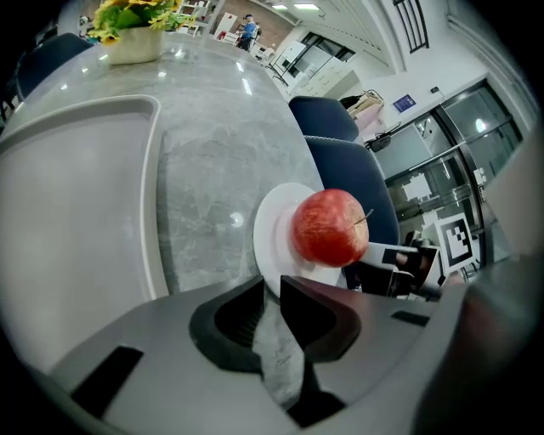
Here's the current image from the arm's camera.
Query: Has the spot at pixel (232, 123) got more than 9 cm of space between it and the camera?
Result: yep
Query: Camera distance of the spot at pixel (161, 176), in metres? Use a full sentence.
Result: The estimated depth of the spot at pixel (161, 176) from the camera is 0.089 m.
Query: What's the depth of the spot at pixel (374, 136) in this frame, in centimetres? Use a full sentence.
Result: Relative to the camera, the spot at pixel (374, 136) sits at a depth of 185.3 cm.
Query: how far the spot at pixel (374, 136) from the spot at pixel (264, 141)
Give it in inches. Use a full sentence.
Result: The estimated distance from the spot at pixel (264, 141) to the spot at pixel (374, 136) is 117.3 in.
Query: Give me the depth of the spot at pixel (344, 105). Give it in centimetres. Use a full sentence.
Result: The spot at pixel (344, 105) sits 207.2 cm from the camera.
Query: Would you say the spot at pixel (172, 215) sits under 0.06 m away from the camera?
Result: nope
